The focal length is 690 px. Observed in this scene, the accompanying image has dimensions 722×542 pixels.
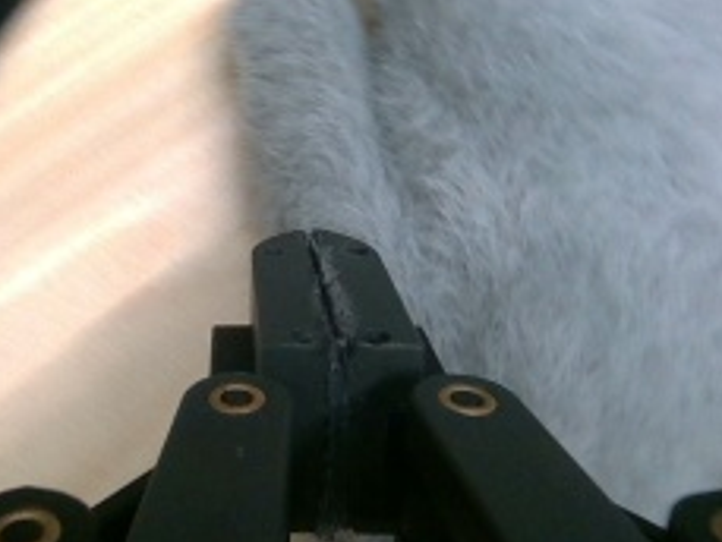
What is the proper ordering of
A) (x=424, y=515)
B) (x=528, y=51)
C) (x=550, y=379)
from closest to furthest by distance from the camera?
(x=424, y=515) < (x=550, y=379) < (x=528, y=51)

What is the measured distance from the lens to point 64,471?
118 mm

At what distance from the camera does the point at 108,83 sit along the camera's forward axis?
0.452ft

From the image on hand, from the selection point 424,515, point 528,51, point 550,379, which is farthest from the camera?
point 528,51

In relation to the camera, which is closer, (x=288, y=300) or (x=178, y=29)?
(x=288, y=300)

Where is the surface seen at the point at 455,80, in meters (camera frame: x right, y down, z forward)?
(0.017, -0.035, 0.130)

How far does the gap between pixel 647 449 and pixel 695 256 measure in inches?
1.32

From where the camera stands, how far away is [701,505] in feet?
0.21

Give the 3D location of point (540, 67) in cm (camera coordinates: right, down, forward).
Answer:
(3.2, -3.7, 13.1)

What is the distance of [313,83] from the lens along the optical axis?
125mm

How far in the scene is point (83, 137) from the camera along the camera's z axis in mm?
134

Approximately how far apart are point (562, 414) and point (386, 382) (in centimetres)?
3.7

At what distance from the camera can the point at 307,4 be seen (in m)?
0.13

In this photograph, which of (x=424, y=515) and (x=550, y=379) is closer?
(x=424, y=515)

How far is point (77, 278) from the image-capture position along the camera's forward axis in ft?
0.41

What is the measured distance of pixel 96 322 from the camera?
12.5 centimetres

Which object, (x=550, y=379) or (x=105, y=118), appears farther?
(x=105, y=118)

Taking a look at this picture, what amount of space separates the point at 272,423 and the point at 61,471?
70 mm

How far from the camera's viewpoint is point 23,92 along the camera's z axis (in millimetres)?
134

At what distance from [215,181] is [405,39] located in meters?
0.05

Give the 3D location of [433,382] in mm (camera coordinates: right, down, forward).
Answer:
(8, 12, 79)

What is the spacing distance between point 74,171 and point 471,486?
0.10 m

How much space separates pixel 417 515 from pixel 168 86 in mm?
103
